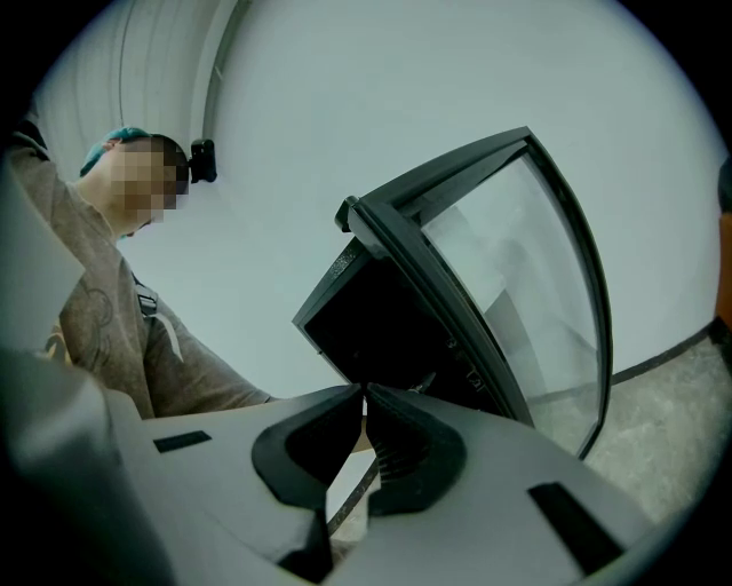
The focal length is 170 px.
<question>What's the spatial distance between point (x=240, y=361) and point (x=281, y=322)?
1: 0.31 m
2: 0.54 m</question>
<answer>1</answer>
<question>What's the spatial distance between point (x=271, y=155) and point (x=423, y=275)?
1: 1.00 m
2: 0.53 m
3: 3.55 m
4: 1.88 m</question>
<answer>1</answer>
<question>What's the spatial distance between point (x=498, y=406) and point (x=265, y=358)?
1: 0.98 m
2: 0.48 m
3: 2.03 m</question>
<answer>1</answer>
